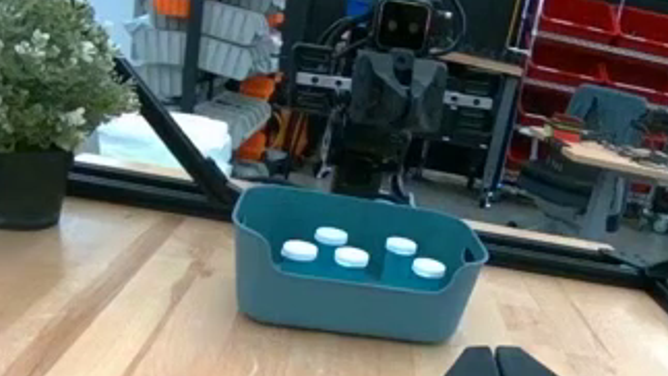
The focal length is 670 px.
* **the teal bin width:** 184 mm.
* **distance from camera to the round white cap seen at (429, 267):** 538 mm.
